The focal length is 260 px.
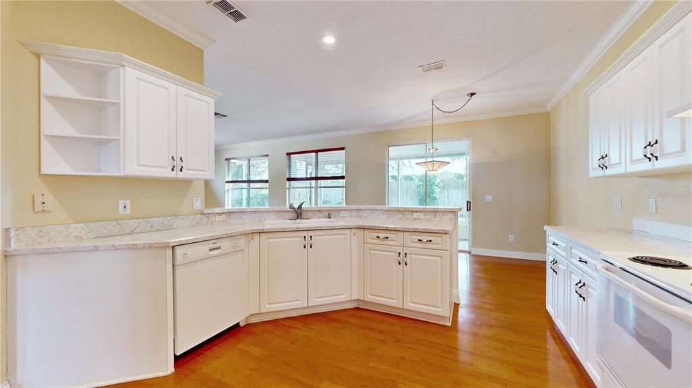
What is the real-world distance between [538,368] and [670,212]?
4.72 feet

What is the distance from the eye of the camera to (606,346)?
1.39m

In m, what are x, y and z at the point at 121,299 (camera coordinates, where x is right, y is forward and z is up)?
(-1.43, 1.67, -0.67)

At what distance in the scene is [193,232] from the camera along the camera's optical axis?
2125mm

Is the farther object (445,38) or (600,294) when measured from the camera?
(445,38)

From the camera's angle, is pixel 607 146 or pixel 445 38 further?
pixel 445 38

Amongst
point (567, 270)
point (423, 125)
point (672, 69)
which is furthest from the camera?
point (423, 125)

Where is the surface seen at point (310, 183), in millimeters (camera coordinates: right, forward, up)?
(-953, 7023, 291)

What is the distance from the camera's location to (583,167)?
10.6 ft

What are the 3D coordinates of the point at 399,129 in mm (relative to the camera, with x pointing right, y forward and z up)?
(1204, 5859, 1454)

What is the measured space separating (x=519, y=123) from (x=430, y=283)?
399cm

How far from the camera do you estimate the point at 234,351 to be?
200 cm

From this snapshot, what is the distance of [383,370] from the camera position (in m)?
1.79

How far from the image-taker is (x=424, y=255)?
2.40 metres

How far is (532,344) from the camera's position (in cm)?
207

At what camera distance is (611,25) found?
2332 millimetres

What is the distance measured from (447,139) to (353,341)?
14.6 feet

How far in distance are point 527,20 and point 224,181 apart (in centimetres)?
810

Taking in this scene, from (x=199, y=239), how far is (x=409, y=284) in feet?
6.03

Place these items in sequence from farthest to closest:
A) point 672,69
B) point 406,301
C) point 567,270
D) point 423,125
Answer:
point 423,125 → point 406,301 → point 567,270 → point 672,69

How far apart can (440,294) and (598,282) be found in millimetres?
1128

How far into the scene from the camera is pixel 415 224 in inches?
103

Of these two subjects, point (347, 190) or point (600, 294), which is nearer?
point (600, 294)
